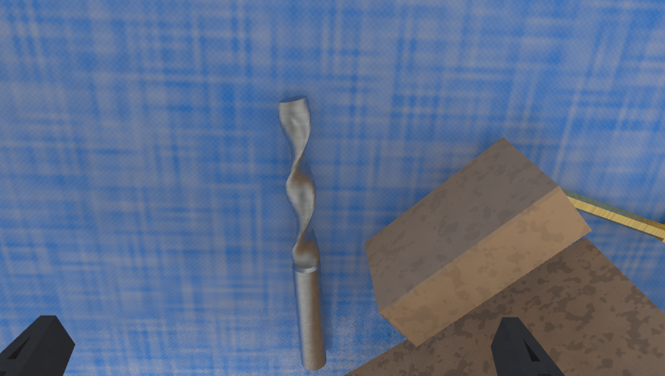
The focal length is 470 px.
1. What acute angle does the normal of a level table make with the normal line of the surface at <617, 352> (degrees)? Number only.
90
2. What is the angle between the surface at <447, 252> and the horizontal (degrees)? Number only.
90
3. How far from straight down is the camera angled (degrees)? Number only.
26
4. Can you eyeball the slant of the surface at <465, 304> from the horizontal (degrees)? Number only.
0
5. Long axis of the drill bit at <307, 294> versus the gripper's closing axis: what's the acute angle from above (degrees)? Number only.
88
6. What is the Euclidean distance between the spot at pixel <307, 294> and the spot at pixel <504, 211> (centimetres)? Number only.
7
